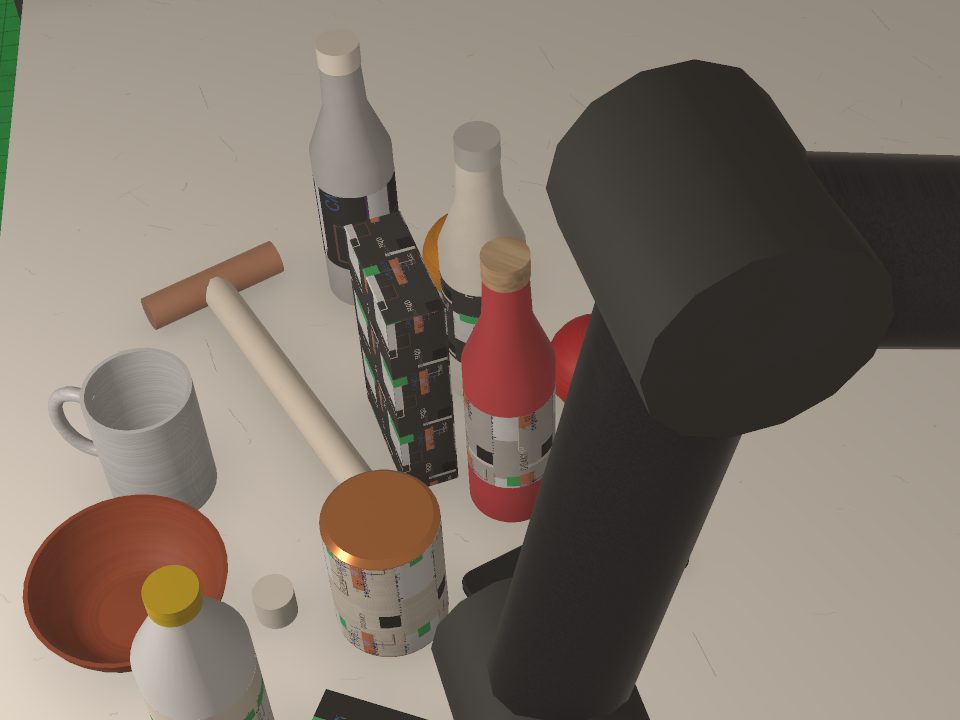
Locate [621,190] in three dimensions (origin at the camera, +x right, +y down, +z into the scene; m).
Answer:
(0.052, -0.062, 0.563)

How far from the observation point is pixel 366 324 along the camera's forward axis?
1034mm

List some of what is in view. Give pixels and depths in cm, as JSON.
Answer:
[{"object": "bottle", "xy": [507, 388], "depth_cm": 95.7}, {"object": "bowl", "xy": [111, 572], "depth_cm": 103.9}]

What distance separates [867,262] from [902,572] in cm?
54.1

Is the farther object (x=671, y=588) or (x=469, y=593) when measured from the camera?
(x=469, y=593)

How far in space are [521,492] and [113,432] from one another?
0.889ft

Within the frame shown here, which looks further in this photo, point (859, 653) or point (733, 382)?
point (859, 653)

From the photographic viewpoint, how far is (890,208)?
0.563 meters

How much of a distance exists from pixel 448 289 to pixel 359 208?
111mm

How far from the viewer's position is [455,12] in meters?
1.444

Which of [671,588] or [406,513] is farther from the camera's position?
[406,513]

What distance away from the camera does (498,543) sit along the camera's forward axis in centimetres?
105.2

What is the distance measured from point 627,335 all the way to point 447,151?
0.785 m

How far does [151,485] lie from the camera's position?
3.407ft

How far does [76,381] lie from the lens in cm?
116.1

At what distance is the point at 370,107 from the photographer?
109.1 centimetres

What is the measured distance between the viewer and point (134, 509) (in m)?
1.036

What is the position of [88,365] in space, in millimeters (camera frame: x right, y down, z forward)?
(-297, 4, 1171)
